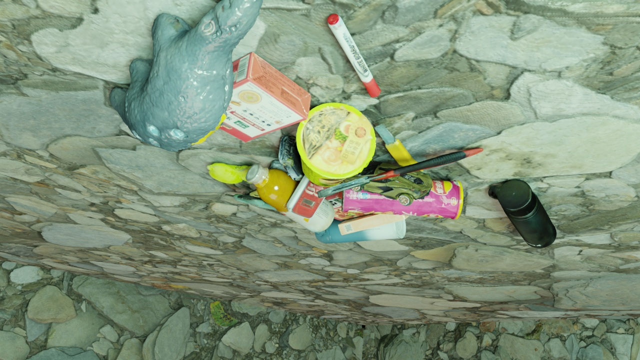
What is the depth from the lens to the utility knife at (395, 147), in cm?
75.5
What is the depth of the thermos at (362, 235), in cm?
108.9
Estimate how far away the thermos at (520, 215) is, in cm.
91.7
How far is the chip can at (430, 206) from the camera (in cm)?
83.4
